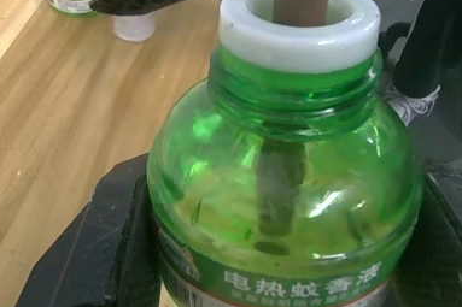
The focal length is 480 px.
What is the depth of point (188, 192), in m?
0.068
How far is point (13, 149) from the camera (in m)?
0.253
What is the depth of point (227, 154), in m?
0.066
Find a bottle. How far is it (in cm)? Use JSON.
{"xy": [286, 175], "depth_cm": 6.4}
